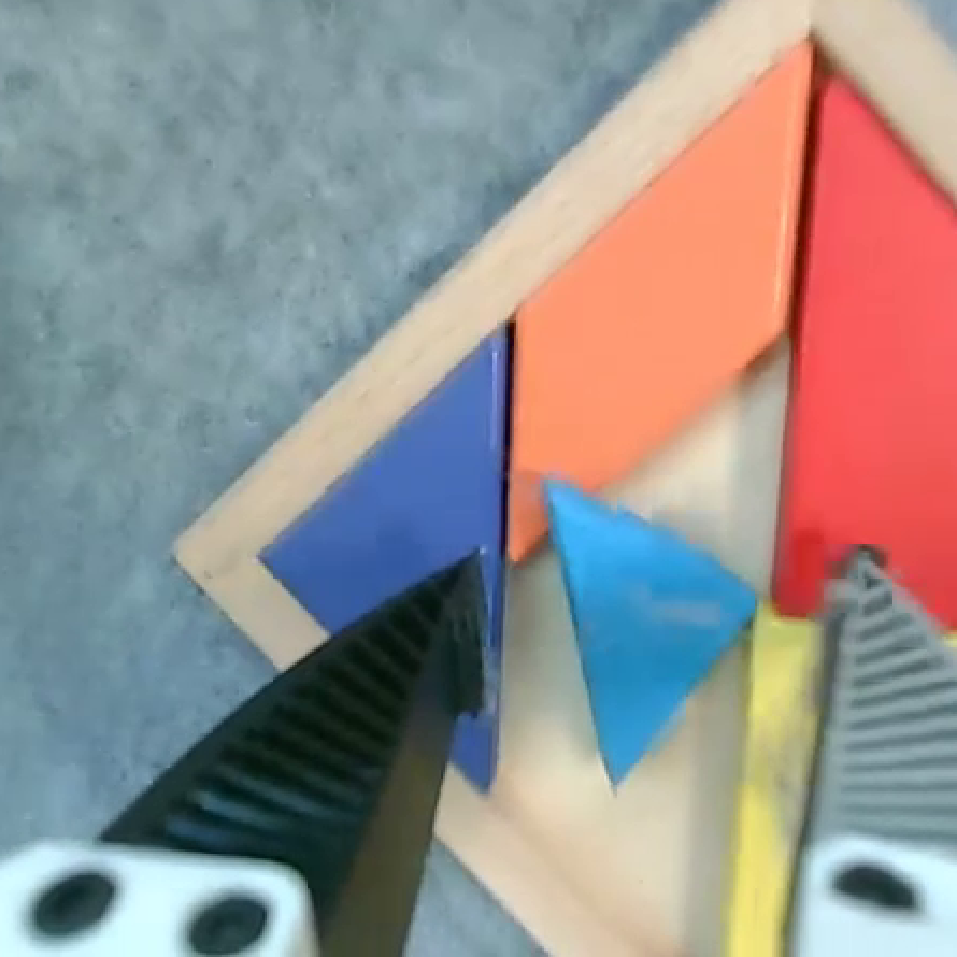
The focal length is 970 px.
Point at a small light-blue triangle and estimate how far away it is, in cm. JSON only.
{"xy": [659, 611], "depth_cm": 13.0}
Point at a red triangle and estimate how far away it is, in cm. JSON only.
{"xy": [955, 439], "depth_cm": 12.4}
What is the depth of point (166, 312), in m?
0.15
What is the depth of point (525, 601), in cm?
14.4
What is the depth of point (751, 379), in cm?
13.3
